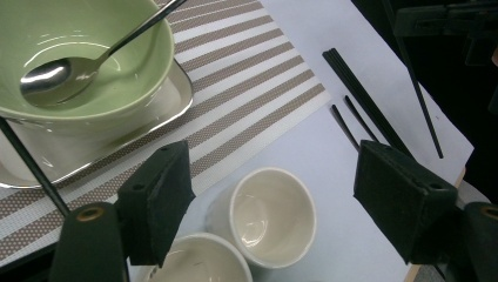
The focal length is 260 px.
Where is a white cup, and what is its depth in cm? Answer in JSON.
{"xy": [262, 215], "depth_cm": 22.2}
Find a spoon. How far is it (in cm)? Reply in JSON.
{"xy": [58, 80], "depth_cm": 17.1}
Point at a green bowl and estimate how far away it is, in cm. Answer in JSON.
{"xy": [52, 29], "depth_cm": 18.9}
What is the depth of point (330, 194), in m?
0.268
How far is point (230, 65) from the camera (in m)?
0.277
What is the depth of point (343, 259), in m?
0.247
